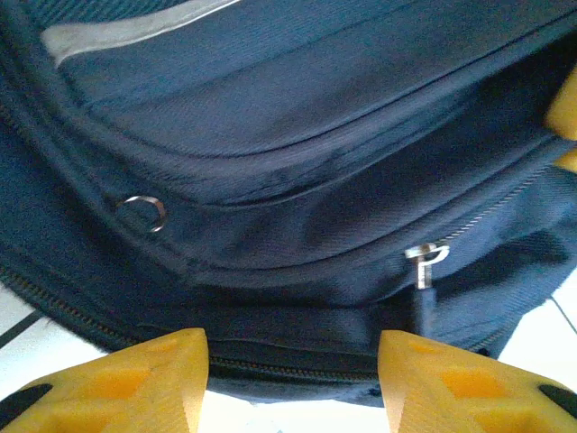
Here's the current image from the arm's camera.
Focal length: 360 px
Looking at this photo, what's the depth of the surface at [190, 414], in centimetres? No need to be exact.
8 centimetres.
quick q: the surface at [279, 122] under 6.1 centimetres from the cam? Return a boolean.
False
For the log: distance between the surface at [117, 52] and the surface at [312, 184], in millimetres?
60 millimetres.
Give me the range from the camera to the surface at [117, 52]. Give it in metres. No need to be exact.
0.09 metres.
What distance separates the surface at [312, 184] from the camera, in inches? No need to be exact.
4 inches.
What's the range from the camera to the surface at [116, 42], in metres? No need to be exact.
0.09 metres.
